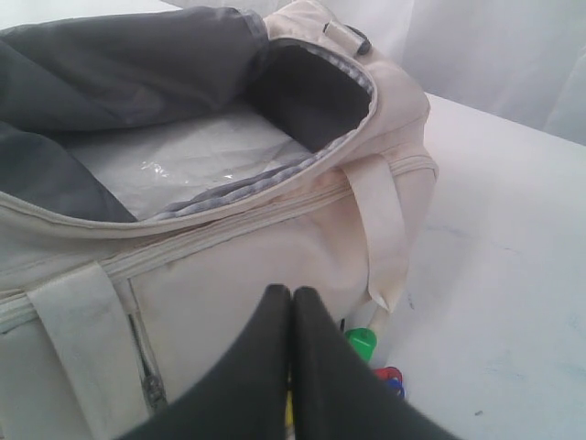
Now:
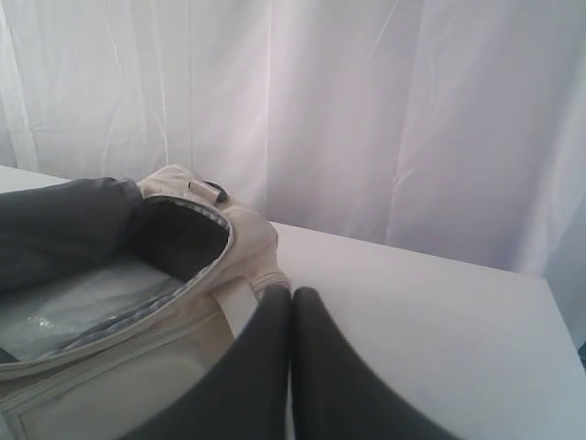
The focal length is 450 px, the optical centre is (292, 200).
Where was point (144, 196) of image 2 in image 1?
[270, 37]
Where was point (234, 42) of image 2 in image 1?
out of view
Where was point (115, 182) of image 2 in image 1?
[239, 15]
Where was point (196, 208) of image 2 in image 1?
[332, 59]
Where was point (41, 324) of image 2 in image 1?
[156, 170]
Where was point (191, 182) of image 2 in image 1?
[328, 25]
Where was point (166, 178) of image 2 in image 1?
[297, 16]
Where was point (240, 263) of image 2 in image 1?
[381, 138]
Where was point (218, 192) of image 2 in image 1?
[361, 40]
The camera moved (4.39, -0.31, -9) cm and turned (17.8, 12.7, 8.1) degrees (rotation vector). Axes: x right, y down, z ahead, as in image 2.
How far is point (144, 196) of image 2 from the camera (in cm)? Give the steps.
In image 1: (270, 37)
Lens distortion: small
With the camera's turn undone = (270, 37) rotated by (-17.8, -12.7, -8.1) degrees = (158, 192)
Disparity in x = 158 − 144 = 14 px
Pixels from centre = 158 − 292 = -134 px
Depth = (focal length × move right − pixels from centre × move ahead) ÷ disparity = (450 × 4.39 − (-134) × (-9)) ÷ 14 = (1975.5 − 1206) ÷ 14 = 769.5 ÷ 14 = 55.0 cm
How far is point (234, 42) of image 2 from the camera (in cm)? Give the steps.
In image 1: out of view, so can't triangulate
Depth ≈ 80.6 cm
